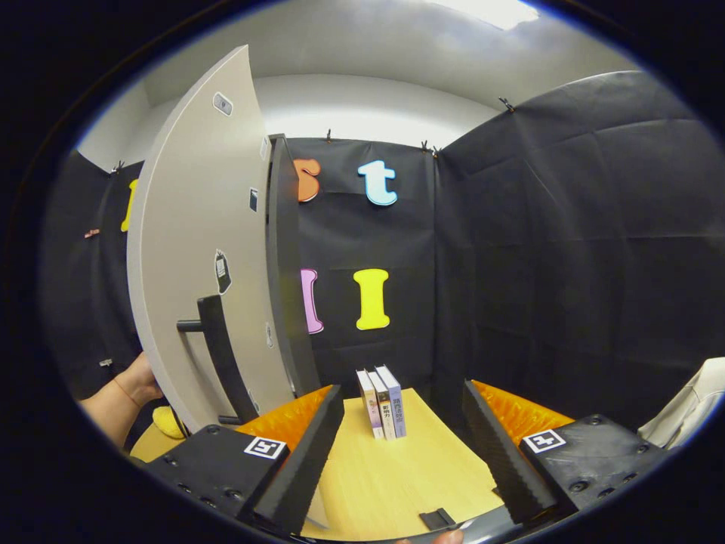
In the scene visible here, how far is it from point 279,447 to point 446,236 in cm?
124.9

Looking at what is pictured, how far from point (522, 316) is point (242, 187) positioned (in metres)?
0.876

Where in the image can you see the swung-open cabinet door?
(196, 249)

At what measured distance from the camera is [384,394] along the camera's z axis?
0.599 m

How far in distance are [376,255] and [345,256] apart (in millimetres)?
155

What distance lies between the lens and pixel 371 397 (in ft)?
2.021

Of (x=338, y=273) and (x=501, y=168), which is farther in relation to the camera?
(x=338, y=273)

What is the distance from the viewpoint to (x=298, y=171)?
1.069m

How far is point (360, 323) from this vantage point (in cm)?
115.5

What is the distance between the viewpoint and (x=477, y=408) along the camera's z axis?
97 millimetres

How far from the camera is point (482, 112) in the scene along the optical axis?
56.37 inches

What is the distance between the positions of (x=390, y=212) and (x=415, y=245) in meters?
0.238

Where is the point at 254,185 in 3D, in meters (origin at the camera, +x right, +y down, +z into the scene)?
(-0.200, -0.175, 0.383)

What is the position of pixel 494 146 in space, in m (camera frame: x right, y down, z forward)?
(0.514, -0.594, 0.762)

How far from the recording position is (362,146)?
1.180 meters

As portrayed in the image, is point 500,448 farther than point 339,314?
No

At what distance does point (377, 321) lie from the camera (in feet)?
3.863

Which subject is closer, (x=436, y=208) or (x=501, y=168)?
(x=501, y=168)
